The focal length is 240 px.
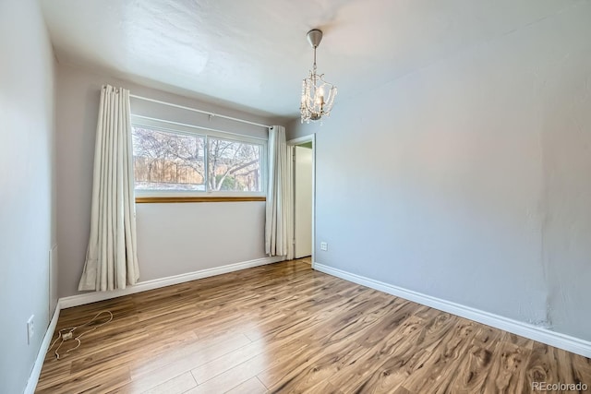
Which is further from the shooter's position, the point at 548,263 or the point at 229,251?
the point at 229,251

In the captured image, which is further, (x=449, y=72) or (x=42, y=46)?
(x=449, y=72)

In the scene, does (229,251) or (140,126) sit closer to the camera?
(140,126)

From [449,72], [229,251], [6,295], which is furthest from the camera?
[229,251]

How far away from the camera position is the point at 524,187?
194 cm

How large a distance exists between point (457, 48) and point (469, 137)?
81cm

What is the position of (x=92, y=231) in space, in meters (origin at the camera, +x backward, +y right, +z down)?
(-2.45, -2.07, 0.35)

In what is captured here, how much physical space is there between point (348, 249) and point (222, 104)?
8.98 feet

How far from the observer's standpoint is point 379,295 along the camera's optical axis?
2.77 m

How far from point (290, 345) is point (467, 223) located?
1.91 m

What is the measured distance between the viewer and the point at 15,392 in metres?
1.16

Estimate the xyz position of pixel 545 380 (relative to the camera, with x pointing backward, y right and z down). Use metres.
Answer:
(-1.47, 1.53, 1.13)

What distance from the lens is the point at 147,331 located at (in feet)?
6.64

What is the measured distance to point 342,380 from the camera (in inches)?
58.1

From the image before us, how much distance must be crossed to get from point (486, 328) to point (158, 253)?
3.50m

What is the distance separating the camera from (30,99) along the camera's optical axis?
1471 mm

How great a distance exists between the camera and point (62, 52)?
2215 millimetres

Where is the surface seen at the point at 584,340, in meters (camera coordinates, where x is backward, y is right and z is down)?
(-1.70, 2.05, 1.02)

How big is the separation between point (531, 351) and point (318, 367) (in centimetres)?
159

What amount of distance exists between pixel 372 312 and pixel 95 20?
3.40m

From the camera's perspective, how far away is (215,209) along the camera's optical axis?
11.5ft

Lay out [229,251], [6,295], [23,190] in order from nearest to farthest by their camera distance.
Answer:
[6,295] → [23,190] → [229,251]

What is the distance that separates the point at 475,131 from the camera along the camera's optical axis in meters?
2.19
